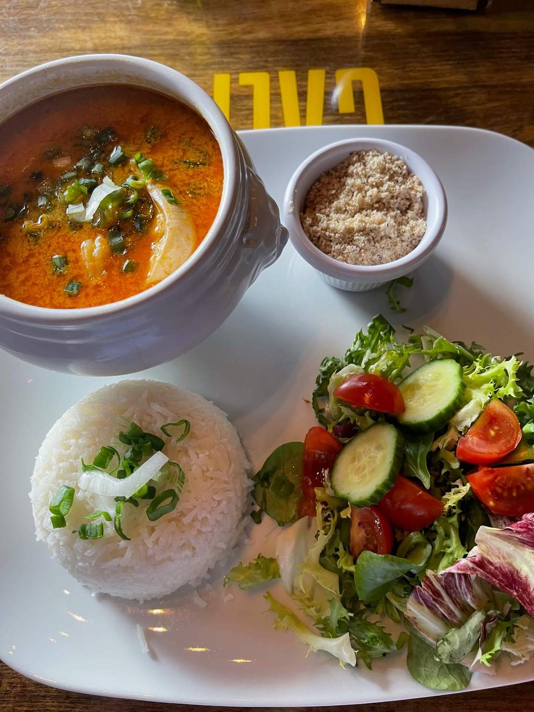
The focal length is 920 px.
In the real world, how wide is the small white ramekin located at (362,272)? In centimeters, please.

7.4 centimeters

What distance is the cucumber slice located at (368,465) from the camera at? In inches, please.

14.8 inches

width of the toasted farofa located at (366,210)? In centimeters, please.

5.6 centimeters

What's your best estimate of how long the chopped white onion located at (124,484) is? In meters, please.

0.036 meters

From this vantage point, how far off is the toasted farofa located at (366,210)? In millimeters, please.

417 millimeters

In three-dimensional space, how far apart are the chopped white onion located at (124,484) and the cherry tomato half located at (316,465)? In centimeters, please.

8.2 centimeters

